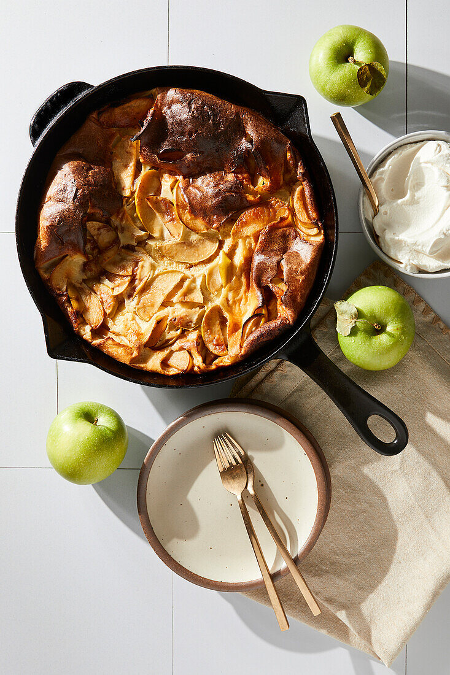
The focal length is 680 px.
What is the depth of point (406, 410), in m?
0.677
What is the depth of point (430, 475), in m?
0.681
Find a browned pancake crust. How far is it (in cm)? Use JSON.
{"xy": [193, 210], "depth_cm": 59.4}
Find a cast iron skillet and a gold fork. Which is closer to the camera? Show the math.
Cast iron skillet: at (283, 346), depth ≈ 58.7 cm
Gold fork: at (237, 488), depth ≈ 65.7 cm
Compare the depths: 58.7 < 65.7
Closer to the camera: cast iron skillet
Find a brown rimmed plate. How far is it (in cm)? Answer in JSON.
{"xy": [215, 512], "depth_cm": 67.1}
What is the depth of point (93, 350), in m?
0.599
